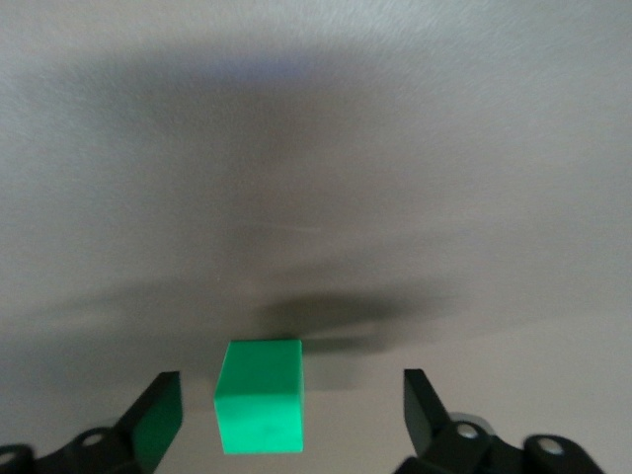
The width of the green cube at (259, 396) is 1.4 inches.
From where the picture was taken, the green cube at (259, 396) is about 6.1 inches away.
